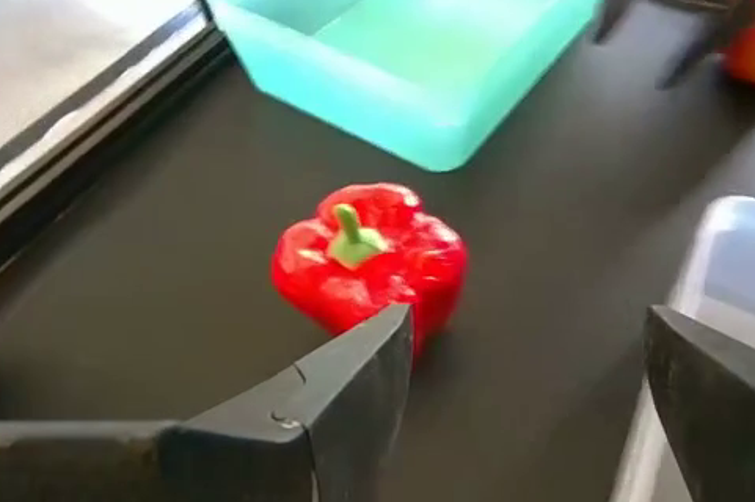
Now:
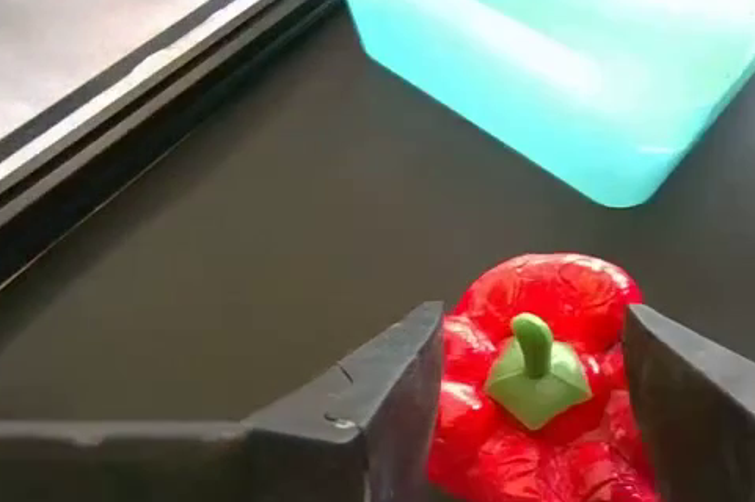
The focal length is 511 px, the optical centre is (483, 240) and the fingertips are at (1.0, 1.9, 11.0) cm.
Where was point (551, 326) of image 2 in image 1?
[362, 215]
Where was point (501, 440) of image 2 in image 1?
[333, 276]
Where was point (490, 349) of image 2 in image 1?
[330, 235]
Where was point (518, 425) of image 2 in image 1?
[345, 269]
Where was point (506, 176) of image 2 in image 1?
[363, 160]
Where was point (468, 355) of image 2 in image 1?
[317, 239]
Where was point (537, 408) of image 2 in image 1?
[354, 258]
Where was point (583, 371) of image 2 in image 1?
[382, 238]
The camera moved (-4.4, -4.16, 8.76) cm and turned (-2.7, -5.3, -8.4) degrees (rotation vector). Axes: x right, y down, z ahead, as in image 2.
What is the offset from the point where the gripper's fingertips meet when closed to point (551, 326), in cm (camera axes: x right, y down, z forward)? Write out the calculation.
In image 1: (362, 215)
Lens distortion: small
With the camera's turn undone = (362, 215) rotated by (2.7, 5.3, 8.4) degrees = (417, 178)
Parallax in y = 178 - 326 = -148 px
Pixels from centre = 178 - 240 = -62 px
Depth = (focal length × move down - pixels from centre × move ahead) / parallax = (511 × (-4.16) - (-62) × 8.76) / (-148) = (-2125.76 - (-543.12)) / (-148) = -1582.64 / (-148) = 10.7 cm
Right of the camera = (x - centre x) × depth / focal length = (551 - 483) × 10.7 / 511 = 1.4 cm
Down from the camera = (y - centre y) × depth / focal length = (326 - 240) × 10.7 / 511 = 1.8 cm
From the fingertips = (right, down, depth) - fingertips = (1.4, 1.8, 10.7) - (1.0, 1.9, 11.0) = (0.4, -0.1, -0.3) cm
Between the fingers? yes
